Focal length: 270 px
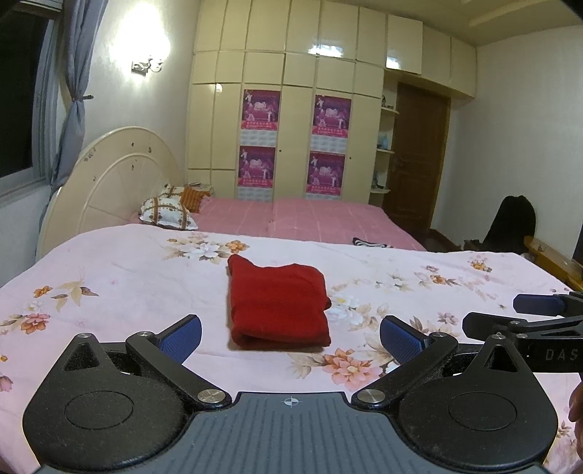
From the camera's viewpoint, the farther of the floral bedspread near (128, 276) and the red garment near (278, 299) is the floral bedspread.
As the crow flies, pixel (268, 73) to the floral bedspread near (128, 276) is 2.68 metres.
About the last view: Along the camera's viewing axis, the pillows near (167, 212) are 1.58 metres out.
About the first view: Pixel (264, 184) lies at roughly 2.92 metres from the camera.
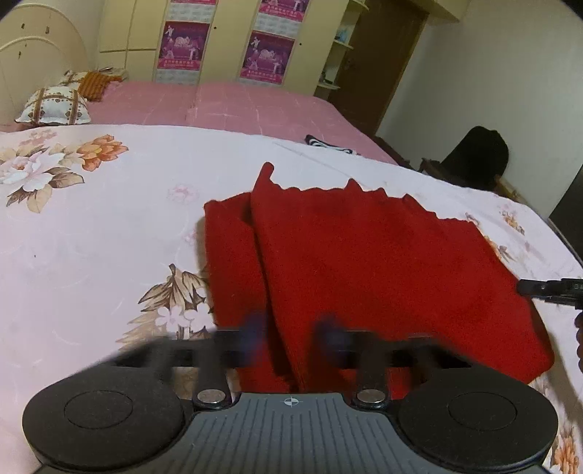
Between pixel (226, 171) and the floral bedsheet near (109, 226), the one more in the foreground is the floral bedsheet near (109, 226).
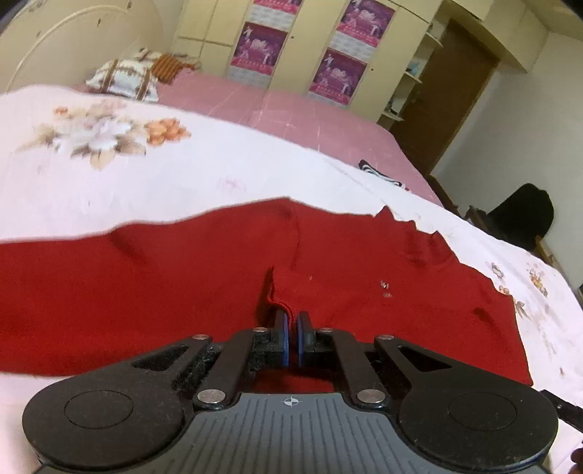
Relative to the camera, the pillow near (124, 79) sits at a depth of 0.86 metres.
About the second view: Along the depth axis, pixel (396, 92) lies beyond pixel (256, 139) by 2.51 metres.
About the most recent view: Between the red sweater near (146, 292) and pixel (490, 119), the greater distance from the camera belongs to pixel (490, 119).
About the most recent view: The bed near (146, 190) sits 0.23 metres from the camera.
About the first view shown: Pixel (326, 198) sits 3.02 metres from the camera.
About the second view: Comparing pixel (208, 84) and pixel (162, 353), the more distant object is pixel (208, 84).
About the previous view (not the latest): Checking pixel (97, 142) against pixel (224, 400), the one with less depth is pixel (224, 400).
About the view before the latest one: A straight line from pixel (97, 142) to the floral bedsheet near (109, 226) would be 0.17 metres long.
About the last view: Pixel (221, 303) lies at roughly 0.18 metres from the camera.
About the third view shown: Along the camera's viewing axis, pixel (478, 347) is 0.23 metres out.
